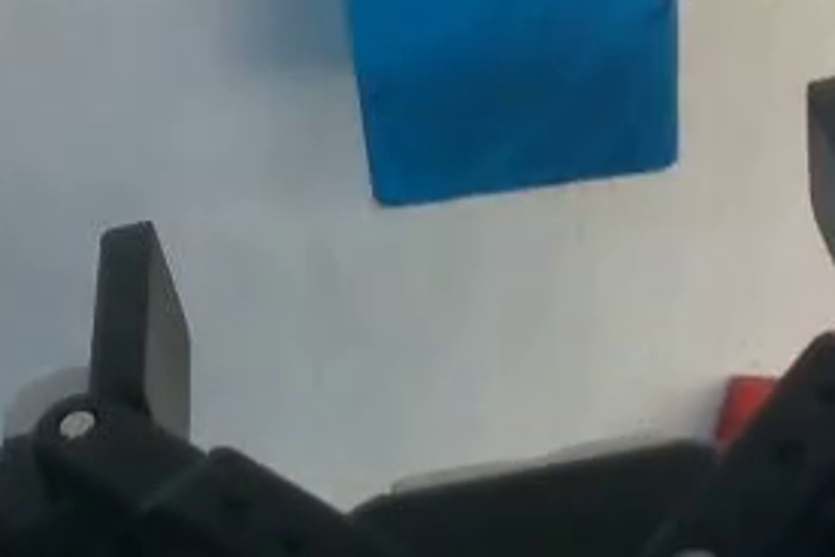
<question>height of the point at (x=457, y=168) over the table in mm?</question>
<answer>About 53 millimetres.</answer>
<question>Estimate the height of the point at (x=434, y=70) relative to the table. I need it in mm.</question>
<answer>About 54 millimetres.</answer>
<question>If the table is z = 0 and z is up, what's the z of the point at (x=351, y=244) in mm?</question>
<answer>About 0 millimetres.</answer>
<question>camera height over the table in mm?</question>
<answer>About 303 millimetres.</answer>
